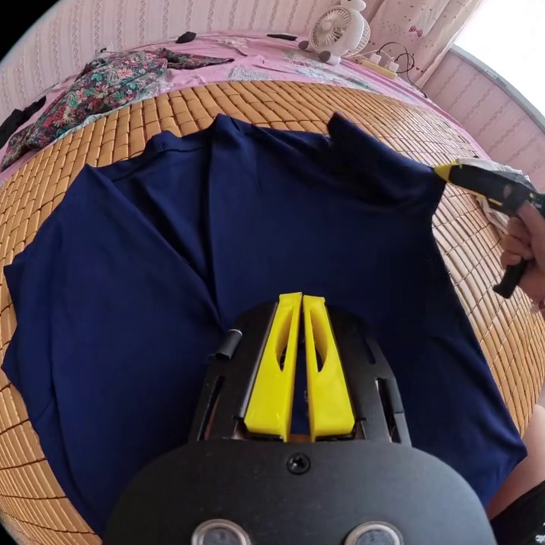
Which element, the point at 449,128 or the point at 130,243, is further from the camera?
the point at 449,128

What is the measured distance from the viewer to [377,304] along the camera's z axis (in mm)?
157

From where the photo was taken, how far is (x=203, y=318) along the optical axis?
0.14 meters

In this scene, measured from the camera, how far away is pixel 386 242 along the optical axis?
0.601 ft

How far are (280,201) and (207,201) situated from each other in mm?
64

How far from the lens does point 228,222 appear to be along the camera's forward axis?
0.565 feet

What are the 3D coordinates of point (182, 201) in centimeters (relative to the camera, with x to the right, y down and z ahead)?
(-8.0, -6.2, 17.8)

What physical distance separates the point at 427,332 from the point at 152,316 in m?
0.22

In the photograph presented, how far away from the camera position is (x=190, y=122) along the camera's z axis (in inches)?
9.34

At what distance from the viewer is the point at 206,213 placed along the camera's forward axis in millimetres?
173

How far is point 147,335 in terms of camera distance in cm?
13.0

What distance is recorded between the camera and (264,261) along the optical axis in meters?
0.16

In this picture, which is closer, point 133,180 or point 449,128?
point 133,180

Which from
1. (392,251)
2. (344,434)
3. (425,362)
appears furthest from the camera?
(392,251)

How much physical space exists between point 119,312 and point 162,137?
0.18 m

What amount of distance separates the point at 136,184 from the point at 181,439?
0.21 m

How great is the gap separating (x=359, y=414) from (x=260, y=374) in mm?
38

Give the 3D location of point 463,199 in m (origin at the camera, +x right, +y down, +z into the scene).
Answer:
(0.322, -0.140, 0.267)

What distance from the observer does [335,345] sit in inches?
3.26

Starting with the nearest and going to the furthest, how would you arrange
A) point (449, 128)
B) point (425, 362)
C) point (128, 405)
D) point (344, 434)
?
1. point (344, 434)
2. point (128, 405)
3. point (425, 362)
4. point (449, 128)

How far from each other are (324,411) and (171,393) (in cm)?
10.5

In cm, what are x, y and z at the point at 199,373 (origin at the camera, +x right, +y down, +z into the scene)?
(-4.9, 6.2, 12.5)
